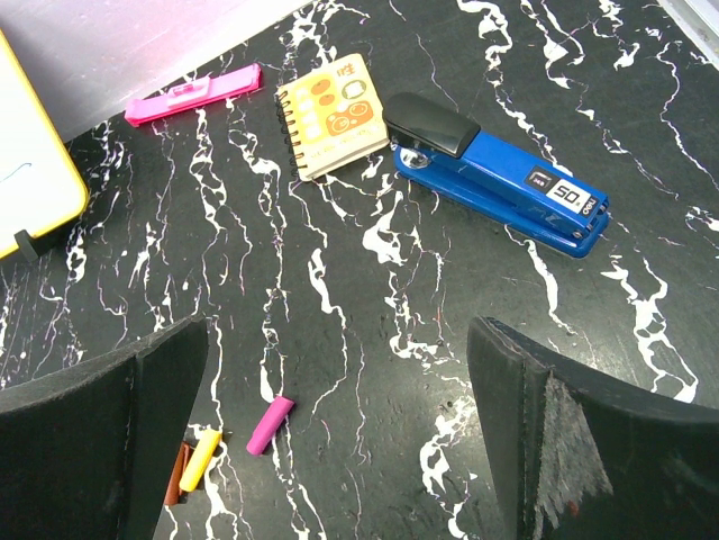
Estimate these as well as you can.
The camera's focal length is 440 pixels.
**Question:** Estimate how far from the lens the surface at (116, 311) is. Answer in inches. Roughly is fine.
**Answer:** It's roughly 15 in from the lens.

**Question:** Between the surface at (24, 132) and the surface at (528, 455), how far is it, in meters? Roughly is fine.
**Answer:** About 0.50 m, straight-line.

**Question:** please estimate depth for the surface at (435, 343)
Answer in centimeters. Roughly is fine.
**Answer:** Roughly 28 cm from the viewpoint.

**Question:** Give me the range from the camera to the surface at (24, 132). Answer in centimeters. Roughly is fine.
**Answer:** 41 cm from the camera.

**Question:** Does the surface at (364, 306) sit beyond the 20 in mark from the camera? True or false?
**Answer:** False

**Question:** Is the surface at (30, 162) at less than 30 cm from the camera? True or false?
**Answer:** False

